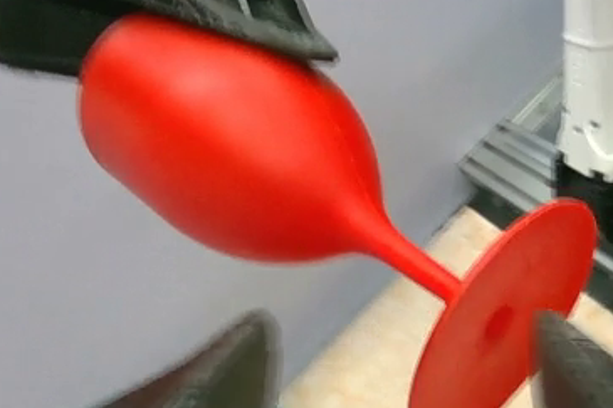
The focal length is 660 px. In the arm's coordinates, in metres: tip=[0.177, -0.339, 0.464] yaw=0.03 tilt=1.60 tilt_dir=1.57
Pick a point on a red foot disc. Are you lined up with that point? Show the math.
Red foot disc: at (479, 356)
Going straight down, the gripper lands at: (459, 371)
Offset right in the image ≈ 0.007 m
Offset up in the image ≈ 0.001 m
Image right, in the arm's axes = (cos(yaw), sin(yaw)) = (cos(0.03), sin(0.03)) = (1.000, 0.030)
Image up, in the arm's axes = (-sin(yaw), cos(yaw)) = (-0.030, 1.000)
Move = offset right · image right + offset up · image up = 0.007 · (1.000, 0.030) + 0.001 · (-0.030, 1.000) = (0.007, 0.001) m
Goal = tip + move = (0.177, -0.339) + (0.007, 0.001) = (0.184, -0.338) m
Distance to move = √(0.007² + 0.001²) = 0.007 m
Lined up (within 0.02 m)? 0.007 < 0.02, so yes
